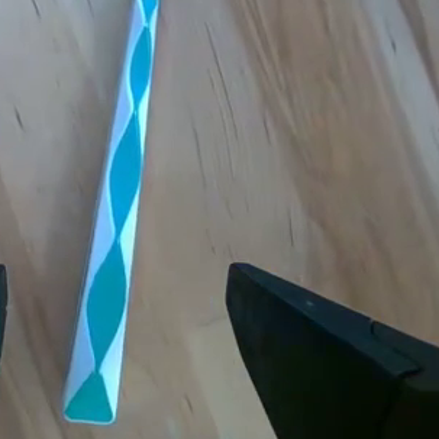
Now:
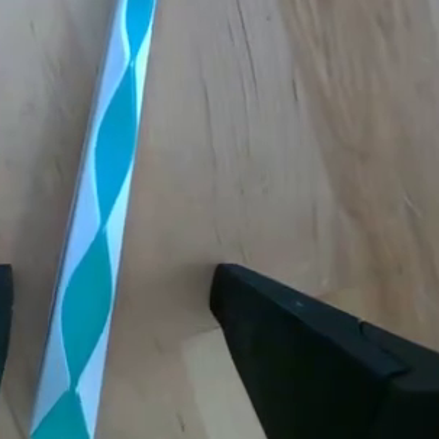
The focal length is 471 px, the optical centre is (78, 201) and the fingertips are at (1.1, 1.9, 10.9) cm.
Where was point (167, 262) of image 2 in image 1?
[173, 269]
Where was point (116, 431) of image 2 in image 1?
[134, 406]
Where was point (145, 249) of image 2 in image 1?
[156, 259]
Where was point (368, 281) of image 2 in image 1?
[338, 278]
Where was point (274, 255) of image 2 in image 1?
[260, 259]
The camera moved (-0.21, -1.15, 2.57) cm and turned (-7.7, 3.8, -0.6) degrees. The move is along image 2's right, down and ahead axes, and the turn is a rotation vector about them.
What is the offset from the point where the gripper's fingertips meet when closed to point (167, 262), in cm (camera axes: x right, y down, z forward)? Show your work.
In image 1: (173, 269)
Lens distortion: small
With the camera's turn undone = (173, 269) rotated by (7.7, -3.8, 0.6) degrees = (140, 206)
Shift in y = 206 - 262 = -56 px
Pixels from centre = 206 - 201 = 5 px
Depth = (focal length * move down - pixels from centre * move ahead) / shift = (471 * (-1.15) - 5 * 2.57) / (-56) = (-541.65 - 12.85) / (-56) = -554.5 / (-56) = 9.9 cm
Right of the camera = (x - centre x) * depth / focal length = (167 - 78) * 9.9 / 471 = 1.9 cm
Down from the camera = (y - centre y) * depth / focal length = (262 - 201) * 9.9 / 471 = 1.3 cm
From the fingertips = (right, down, depth) - fingertips = (1.9, 1.3, 9.9) - (1.1, 1.9, 10.9) = (0.8, -0.6, -1.0) cm
Between the fingers? yes
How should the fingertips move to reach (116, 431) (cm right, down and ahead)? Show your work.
In image 1: (134, 406)
Lens distortion: small
With the camera's turn undone = (134, 406) rotated by (7.7, -3.8, 0.6) degrees = (99, 334)
Shift in y = 334 - 431 = -97 px
Pixels from centre = 334 - 201 = 133 px
Depth = (focal length * move down - pixels from centre * move ahead) / shift = (471 * (-1.15) - 133 * 2.57) / (-97) = (-541.65 - 341.81) / (-97) = -883.46 / (-97) = 9.1 cm
Right of the camera = (x - centre x) * depth / focal length = (116 - 78) * 9.1 / 471 = 0.7 cm
Down from the camera = (y - centre y) * depth / focal length = (431 - 201) * 9.1 / 471 = 4.4 cm
From the fingertips = (right, down, depth) - fingertips = (0.7, 4.4, 9.1) - (1.1, 1.9, 10.9) = (-0.4, 2.5, -1.8) cm
Between the fingers? no
